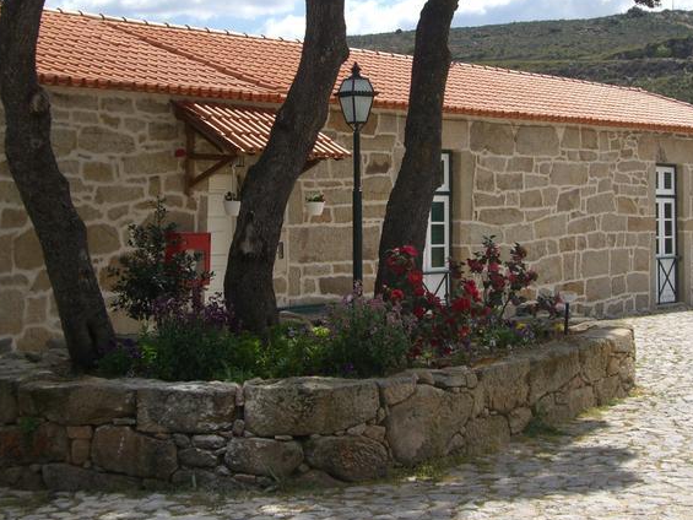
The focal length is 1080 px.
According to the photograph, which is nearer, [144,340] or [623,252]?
[144,340]

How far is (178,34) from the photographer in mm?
12689

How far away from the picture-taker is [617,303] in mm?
15068

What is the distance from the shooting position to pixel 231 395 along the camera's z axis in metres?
5.99

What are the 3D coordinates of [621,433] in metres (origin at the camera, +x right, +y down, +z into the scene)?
(1.85, 1.17, 7.31)

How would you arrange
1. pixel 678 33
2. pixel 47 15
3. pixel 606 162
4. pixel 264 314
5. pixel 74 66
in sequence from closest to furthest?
pixel 264 314 → pixel 74 66 → pixel 47 15 → pixel 606 162 → pixel 678 33

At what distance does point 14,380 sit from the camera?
20.7 feet

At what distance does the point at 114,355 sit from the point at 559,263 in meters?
8.55

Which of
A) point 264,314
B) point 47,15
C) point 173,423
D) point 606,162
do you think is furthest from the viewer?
point 606,162

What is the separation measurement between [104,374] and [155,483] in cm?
88

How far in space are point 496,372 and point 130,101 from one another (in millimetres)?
4173

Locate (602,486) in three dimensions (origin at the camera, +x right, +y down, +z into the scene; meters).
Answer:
(1.40, 1.23, 5.95)

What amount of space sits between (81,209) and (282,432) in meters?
3.68

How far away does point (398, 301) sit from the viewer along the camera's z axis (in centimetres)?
723

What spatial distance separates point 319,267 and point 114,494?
520cm

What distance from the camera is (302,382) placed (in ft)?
20.1

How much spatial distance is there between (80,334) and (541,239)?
8264 mm

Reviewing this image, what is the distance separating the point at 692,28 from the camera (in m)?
49.4

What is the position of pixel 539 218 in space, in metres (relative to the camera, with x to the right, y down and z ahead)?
(2.46, -0.53, 13.79)

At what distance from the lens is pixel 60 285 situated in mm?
6677

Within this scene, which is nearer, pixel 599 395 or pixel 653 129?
pixel 599 395

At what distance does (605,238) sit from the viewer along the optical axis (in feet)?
48.6
